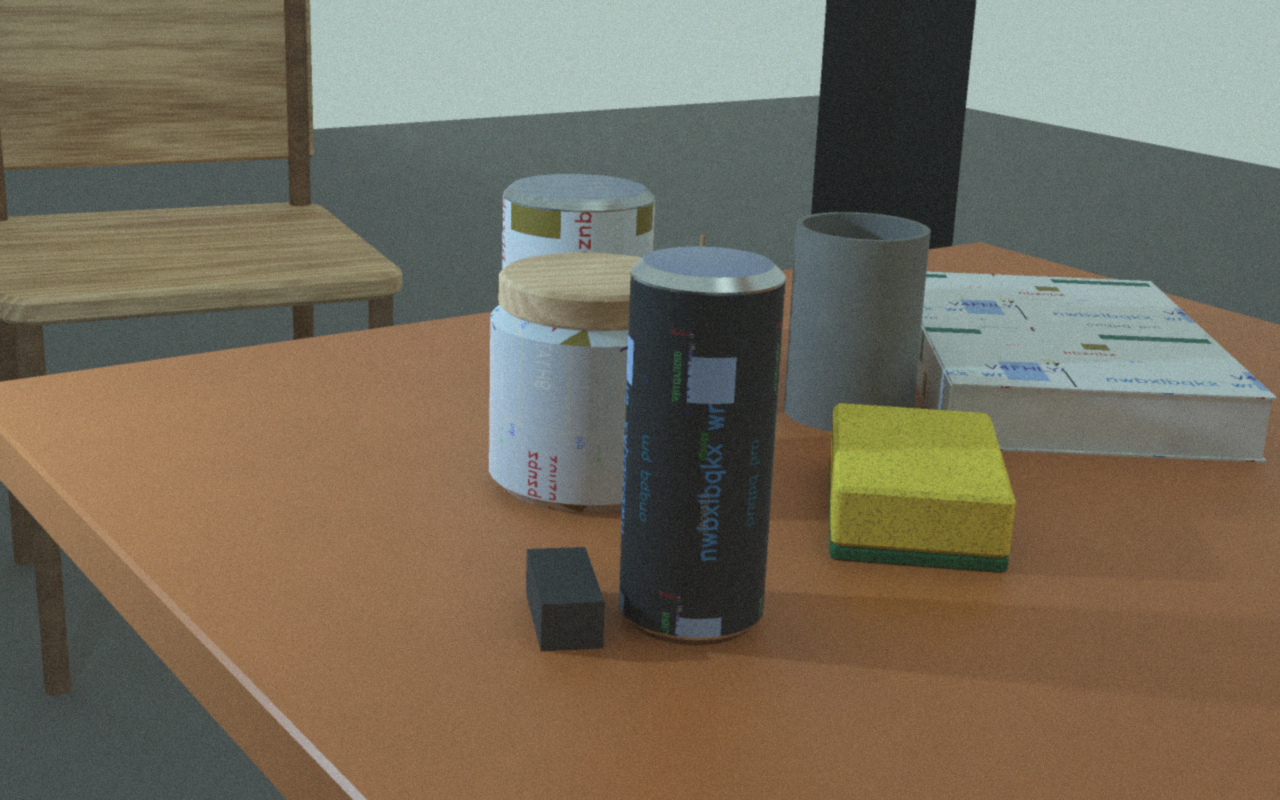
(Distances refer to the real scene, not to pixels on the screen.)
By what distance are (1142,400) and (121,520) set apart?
466 millimetres

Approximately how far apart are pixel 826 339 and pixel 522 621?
26.4 centimetres

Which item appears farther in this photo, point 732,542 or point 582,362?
point 582,362

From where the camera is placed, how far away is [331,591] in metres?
0.62

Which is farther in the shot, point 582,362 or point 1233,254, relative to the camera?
point 1233,254

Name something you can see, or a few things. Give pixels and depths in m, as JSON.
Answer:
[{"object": "book", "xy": [1086, 369], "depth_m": 0.814}, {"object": "mug", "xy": [854, 314], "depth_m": 0.790}]

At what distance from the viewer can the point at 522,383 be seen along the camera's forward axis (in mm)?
685

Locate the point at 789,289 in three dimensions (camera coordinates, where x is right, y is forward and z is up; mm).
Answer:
(97, 1075, 72)

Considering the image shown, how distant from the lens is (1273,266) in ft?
13.54

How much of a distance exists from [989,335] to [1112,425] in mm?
99

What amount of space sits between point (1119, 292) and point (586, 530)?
43.0 centimetres

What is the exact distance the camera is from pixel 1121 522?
0.71m

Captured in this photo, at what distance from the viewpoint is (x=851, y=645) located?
1.938 ft

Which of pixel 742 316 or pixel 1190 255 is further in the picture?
pixel 1190 255

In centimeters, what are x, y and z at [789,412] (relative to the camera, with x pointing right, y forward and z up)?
(7.5, 82.9, -0.6)

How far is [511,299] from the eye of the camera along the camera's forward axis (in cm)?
68.5

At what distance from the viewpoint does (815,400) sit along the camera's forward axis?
81.1 centimetres

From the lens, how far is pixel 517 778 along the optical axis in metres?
0.50
